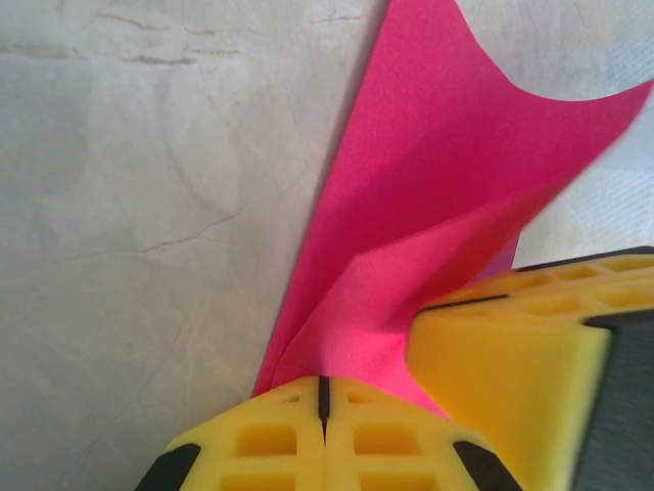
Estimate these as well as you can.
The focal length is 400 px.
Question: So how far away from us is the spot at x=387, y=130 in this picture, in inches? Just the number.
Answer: 3.4

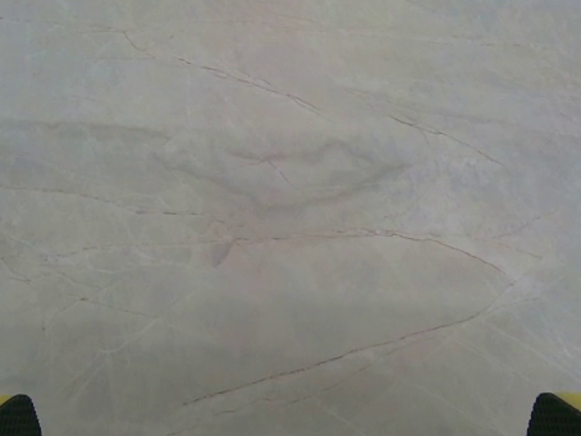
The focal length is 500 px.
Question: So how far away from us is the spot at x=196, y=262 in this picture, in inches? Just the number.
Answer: 6.7

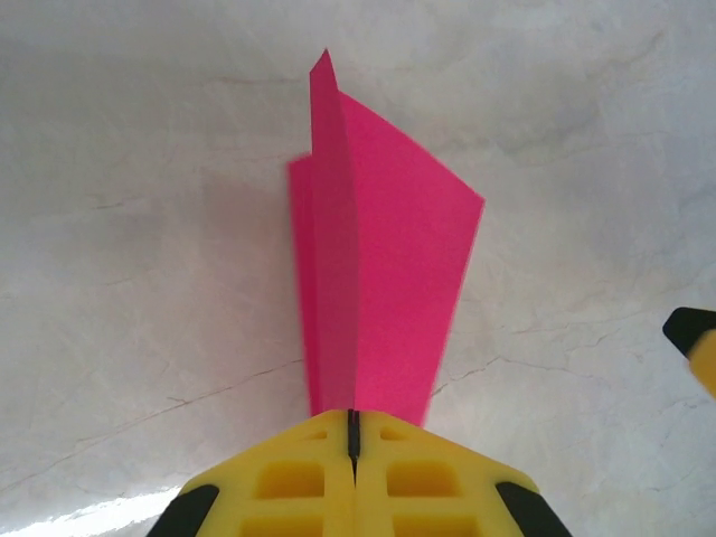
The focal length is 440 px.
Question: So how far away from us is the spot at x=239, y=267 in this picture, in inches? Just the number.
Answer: 7.1

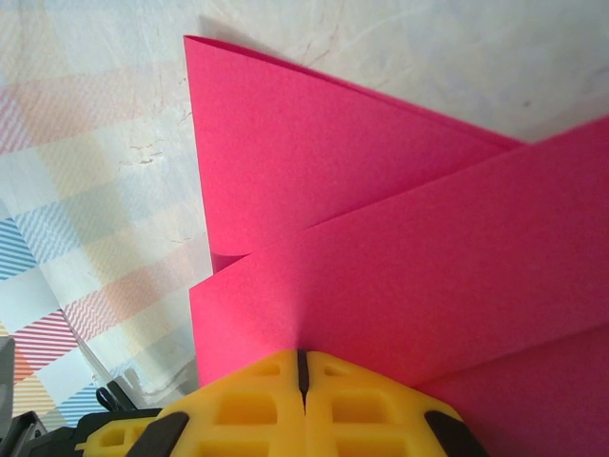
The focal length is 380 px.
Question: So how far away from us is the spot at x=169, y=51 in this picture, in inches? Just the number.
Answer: 3.1

